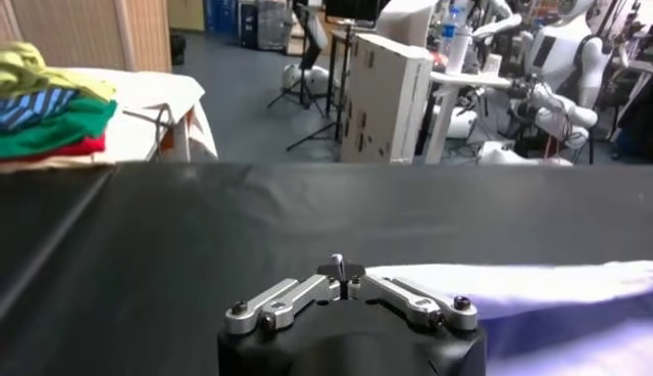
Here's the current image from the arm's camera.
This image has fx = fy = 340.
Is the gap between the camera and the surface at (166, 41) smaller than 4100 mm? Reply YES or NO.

YES.

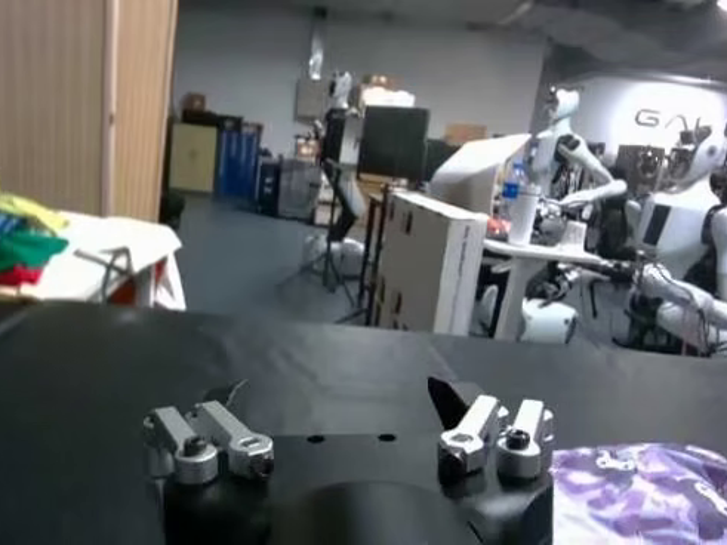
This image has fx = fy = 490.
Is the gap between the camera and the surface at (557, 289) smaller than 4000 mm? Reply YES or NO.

YES.

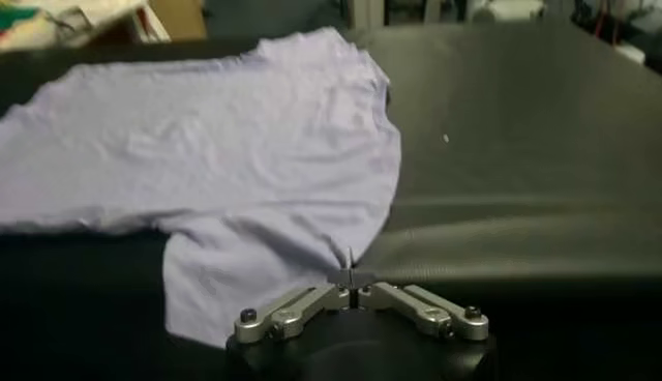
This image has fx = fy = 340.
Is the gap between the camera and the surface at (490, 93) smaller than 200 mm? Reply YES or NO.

NO.

